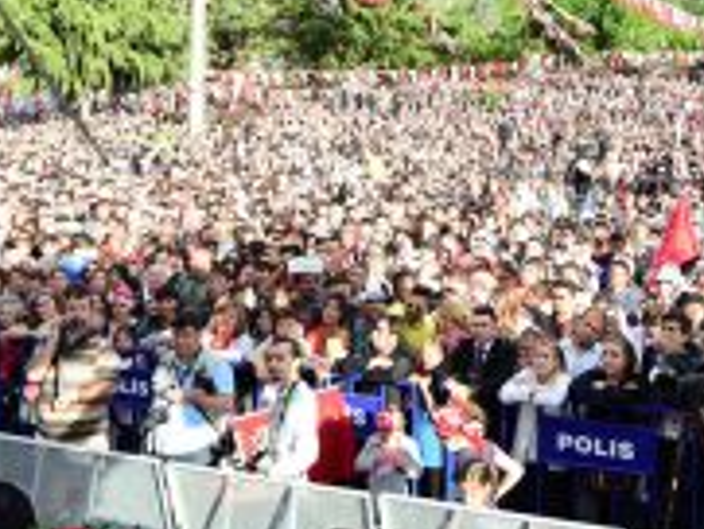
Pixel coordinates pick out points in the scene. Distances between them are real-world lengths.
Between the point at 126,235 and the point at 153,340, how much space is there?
7.25 m

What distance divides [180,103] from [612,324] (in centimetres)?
4313

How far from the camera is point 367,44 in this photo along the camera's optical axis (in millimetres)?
63850

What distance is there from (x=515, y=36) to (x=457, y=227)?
59.0 m

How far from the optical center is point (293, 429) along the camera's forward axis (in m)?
7.36

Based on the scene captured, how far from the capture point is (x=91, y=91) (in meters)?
53.6

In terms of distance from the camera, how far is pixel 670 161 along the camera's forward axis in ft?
92.2

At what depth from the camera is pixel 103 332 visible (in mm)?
9910

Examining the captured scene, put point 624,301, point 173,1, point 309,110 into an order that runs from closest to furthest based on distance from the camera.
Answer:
point 624,301 → point 309,110 → point 173,1

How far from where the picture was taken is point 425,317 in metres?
9.93

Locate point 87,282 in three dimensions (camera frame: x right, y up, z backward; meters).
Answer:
(-2.46, -0.16, -12.55)

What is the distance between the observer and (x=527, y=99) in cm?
4546

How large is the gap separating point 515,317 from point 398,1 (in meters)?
57.2

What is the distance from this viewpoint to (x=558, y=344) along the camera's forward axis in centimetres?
832

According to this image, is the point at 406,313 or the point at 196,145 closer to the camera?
the point at 406,313

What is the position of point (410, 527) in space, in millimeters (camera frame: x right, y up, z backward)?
(244, -1059, -5247)

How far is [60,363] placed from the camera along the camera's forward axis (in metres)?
8.96

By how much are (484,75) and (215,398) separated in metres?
45.8

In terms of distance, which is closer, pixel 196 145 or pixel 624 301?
pixel 624 301

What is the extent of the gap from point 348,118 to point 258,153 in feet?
36.0

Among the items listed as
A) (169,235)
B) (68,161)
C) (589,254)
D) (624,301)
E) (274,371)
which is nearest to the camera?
(274,371)

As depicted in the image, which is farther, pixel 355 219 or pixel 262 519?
pixel 355 219

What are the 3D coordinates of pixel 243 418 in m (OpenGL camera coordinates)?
(-0.62, -0.90, -7.73)
